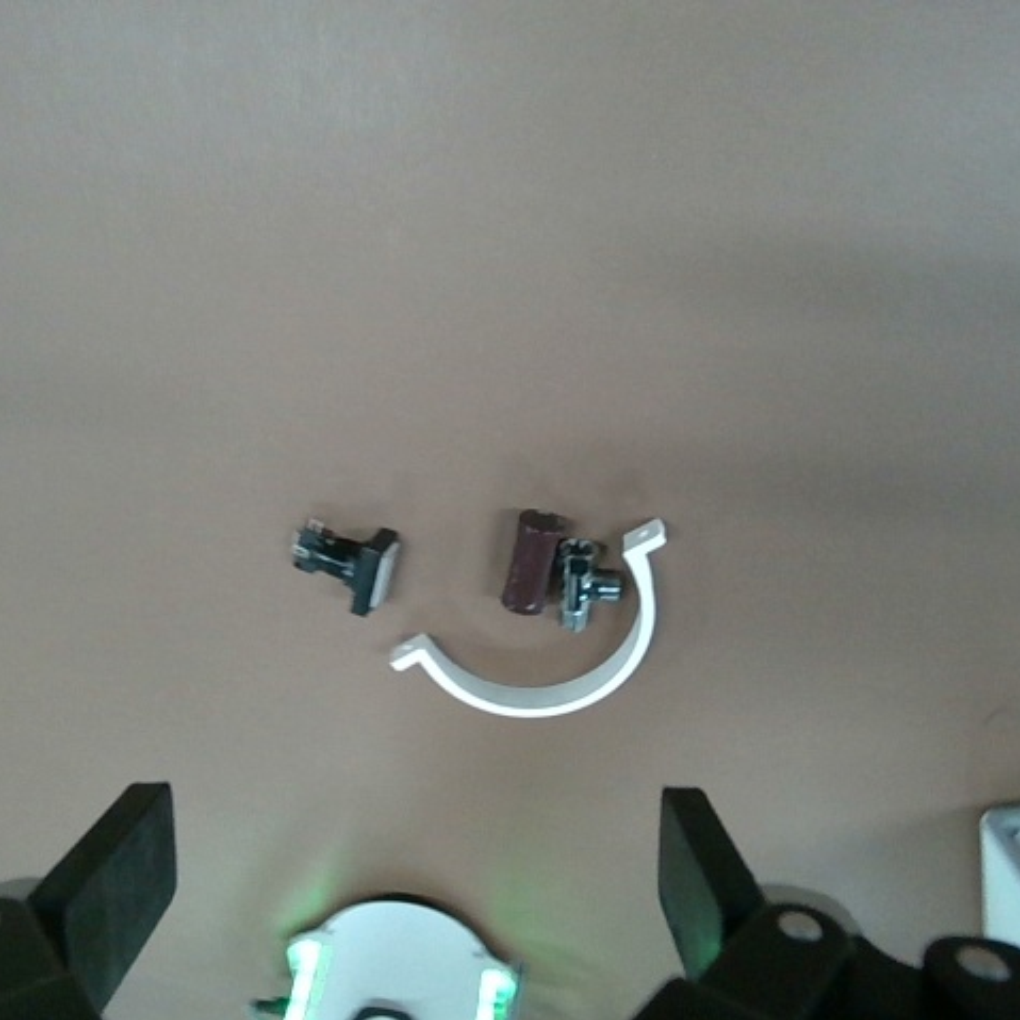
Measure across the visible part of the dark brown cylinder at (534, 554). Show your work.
Actual size: about 6.6 cm
Edge pixels: (522, 614), (544, 512)
Apparent size = sqrt((544 - 522)^2 + (614 - 512)^2) = 104 px
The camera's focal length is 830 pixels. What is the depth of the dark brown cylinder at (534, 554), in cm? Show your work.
Distance = focal length * actual size / apparent size = 830 * 6.6 / 104 = 52.7 cm
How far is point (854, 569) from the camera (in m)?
0.52
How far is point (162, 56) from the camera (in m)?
0.43
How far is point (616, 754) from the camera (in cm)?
59.0
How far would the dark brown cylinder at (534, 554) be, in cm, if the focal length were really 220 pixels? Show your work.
Distance = focal length * actual size / apparent size = 220 * 6.6 / 104 = 14.0 cm
